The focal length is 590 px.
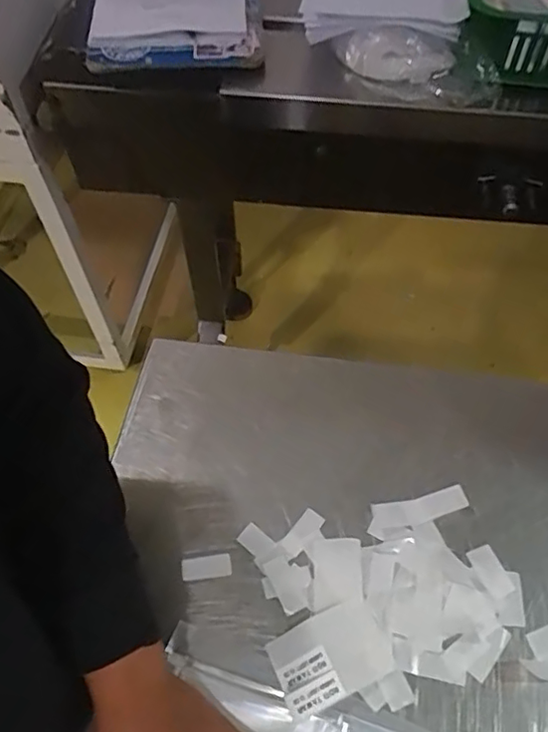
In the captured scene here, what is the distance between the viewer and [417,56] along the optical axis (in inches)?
29.38

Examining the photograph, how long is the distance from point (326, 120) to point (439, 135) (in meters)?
0.164

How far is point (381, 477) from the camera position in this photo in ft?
1.773

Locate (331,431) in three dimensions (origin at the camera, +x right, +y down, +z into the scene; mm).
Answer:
(57, 65, 575)

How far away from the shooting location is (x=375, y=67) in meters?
0.776

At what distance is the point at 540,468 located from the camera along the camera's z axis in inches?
21.01

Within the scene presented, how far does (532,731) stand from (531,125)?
2.261ft

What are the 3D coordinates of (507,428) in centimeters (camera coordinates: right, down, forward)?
(22.4, 6.1, 55.0)

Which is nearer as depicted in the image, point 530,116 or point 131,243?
point 530,116

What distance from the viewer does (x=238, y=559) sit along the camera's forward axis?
0.502 metres

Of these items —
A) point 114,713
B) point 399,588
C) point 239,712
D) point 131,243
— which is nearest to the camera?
point 114,713

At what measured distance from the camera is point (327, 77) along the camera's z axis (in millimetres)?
848

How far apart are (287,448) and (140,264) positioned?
1225 mm

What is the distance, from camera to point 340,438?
0.570 m

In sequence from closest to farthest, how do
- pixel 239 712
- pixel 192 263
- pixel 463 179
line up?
pixel 239 712, pixel 463 179, pixel 192 263

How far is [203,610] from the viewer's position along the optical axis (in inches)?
18.94

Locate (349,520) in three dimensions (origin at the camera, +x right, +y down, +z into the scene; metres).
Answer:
(0.068, 0.139, 0.517)

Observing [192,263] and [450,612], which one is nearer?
[450,612]

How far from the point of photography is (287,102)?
2.785 feet

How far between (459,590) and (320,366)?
10.19 inches

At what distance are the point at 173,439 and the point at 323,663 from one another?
244 millimetres

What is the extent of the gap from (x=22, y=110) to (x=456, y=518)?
855 mm

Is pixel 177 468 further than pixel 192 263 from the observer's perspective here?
No
